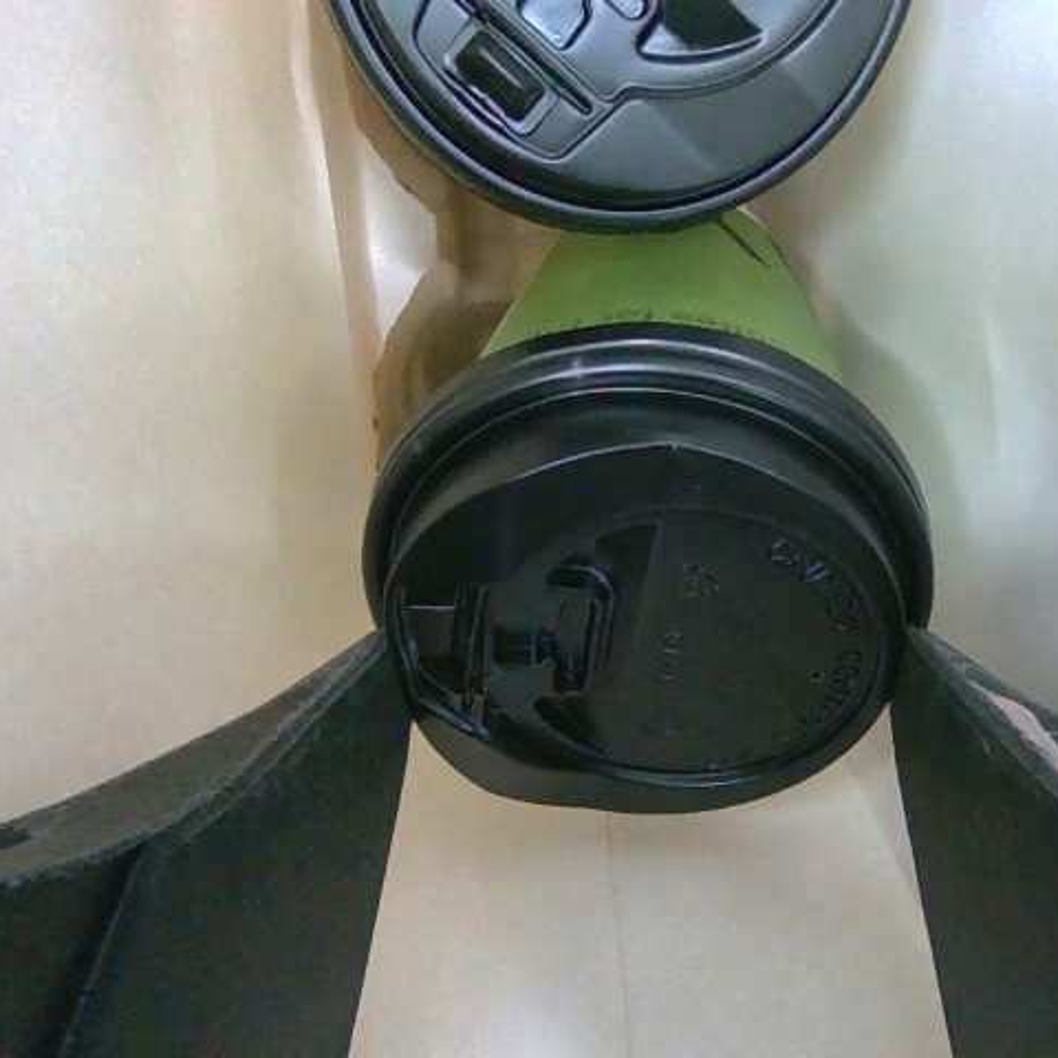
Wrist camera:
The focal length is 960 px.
how wide would u say the lid @ (x=651, y=560) is
A) 1.8 inches
B) 3.2 inches
-> B
